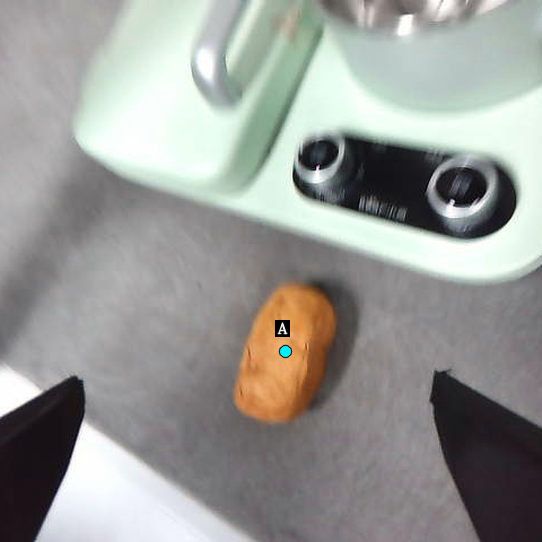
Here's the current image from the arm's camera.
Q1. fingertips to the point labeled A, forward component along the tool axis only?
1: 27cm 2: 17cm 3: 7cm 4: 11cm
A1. 2: 17cm

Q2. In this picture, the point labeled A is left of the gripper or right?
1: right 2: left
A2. 1: right

